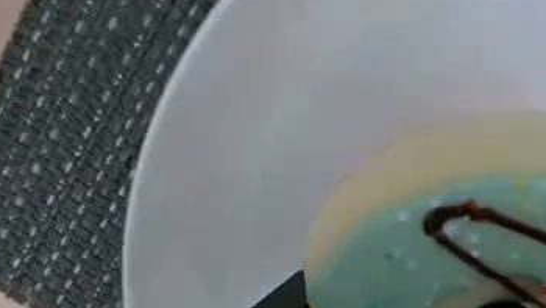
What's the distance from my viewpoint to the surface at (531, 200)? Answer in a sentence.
The depth of the surface at (531, 200) is 71 mm.
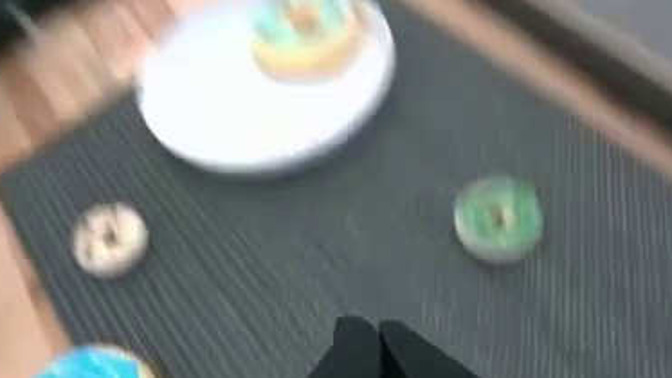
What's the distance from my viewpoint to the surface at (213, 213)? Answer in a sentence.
The depth of the surface at (213, 213) is 402 mm.
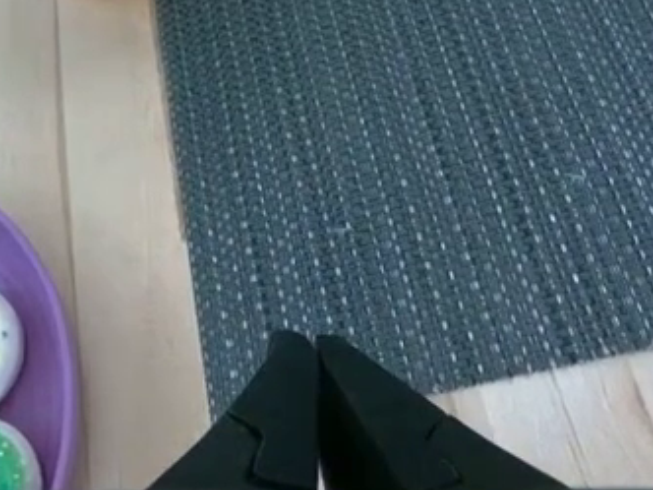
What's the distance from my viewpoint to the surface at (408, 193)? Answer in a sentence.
The depth of the surface at (408, 193) is 223 mm.
